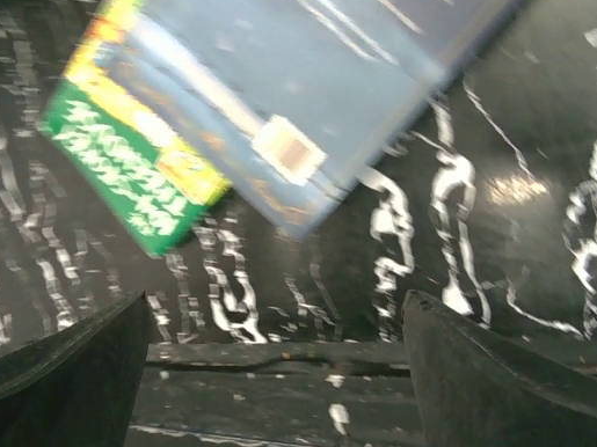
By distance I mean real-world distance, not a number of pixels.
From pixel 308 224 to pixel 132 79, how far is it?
0.126 m

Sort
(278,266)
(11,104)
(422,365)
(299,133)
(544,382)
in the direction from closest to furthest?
(544,382) → (422,365) → (299,133) → (278,266) → (11,104)

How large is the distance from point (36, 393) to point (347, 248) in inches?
9.83

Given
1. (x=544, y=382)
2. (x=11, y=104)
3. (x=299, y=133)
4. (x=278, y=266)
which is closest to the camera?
(x=544, y=382)

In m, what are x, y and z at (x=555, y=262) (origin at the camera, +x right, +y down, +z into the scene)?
(0.133, 0.020, 0.264)

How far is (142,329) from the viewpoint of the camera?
0.140 metres

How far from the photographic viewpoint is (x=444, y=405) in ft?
0.366

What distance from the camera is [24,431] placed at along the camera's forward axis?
0.074 meters

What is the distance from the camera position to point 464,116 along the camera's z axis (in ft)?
0.858

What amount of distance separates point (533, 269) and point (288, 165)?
0.142 metres

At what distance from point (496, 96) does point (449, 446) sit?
193 millimetres

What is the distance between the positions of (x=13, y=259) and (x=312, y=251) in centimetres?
33.7

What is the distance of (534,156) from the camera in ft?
0.829

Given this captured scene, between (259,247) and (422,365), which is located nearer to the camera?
(422,365)

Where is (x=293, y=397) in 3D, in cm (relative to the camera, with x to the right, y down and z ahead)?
(-0.4, 13.4, 38.1)

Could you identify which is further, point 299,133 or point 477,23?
point 299,133

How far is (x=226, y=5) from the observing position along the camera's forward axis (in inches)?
9.90

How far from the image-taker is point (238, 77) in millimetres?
261

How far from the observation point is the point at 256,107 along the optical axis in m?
0.263

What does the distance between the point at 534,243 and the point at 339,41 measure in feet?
0.474

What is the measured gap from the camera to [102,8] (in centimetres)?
34.4

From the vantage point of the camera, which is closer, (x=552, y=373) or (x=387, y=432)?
(x=552, y=373)

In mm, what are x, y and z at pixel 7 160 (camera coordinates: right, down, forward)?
(-264, -57, 446)
